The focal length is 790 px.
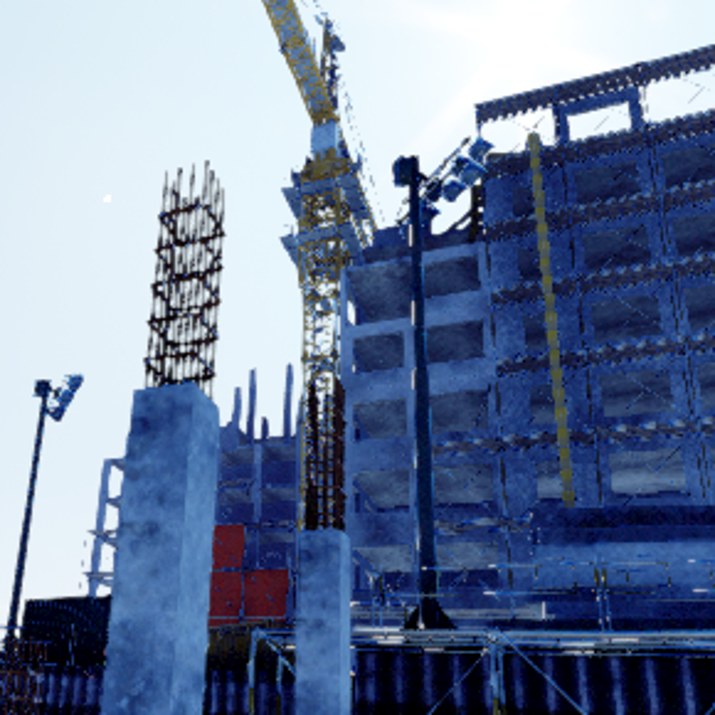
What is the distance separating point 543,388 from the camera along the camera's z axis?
43701 mm

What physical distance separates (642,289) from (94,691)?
32310 millimetres

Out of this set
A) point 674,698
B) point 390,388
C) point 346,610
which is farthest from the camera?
point 390,388

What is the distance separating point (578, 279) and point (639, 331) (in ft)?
23.1

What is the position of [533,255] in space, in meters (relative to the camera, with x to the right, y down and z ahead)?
(8.98, -5.16, 47.35)

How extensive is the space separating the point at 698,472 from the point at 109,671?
36.7 meters

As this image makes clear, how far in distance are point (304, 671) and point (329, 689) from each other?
1.32 feet

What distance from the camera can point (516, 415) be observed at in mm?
41404

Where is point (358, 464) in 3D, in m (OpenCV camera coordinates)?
(-0.25, 5.88, 42.04)

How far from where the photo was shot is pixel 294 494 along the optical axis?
70499mm

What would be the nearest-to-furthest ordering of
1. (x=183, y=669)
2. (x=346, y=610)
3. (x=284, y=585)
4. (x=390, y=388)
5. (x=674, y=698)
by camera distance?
(x=183, y=669) < (x=346, y=610) < (x=674, y=698) < (x=390, y=388) < (x=284, y=585)

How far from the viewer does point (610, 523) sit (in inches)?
736

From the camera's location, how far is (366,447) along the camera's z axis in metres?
42.4

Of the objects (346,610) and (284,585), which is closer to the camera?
(346,610)

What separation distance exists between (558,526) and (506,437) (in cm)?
2049

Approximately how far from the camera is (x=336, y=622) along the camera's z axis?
1051 cm

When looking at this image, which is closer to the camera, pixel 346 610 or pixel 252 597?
pixel 346 610

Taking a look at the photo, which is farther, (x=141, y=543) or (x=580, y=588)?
(x=580, y=588)

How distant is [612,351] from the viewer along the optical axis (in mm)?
40541

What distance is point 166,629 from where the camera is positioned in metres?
5.81

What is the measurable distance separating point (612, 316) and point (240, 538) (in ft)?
114

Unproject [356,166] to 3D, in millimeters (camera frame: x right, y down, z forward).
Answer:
(-895, -14841, 67229)

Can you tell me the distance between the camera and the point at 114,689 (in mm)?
5673
